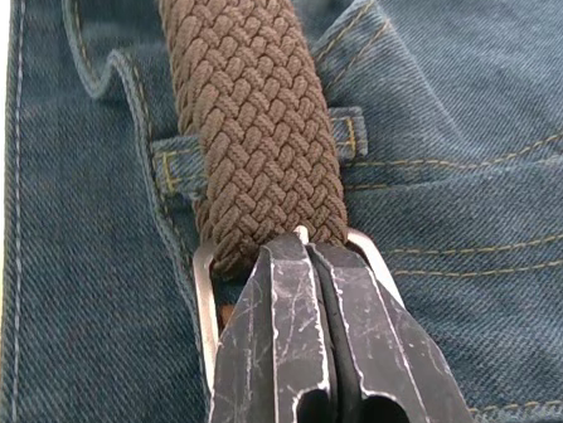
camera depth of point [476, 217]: 111 millimeters
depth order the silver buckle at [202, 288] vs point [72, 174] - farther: point [72, 174]
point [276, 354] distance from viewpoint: 62 millimeters
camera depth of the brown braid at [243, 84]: 100 millimeters
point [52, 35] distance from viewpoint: 135 millimeters
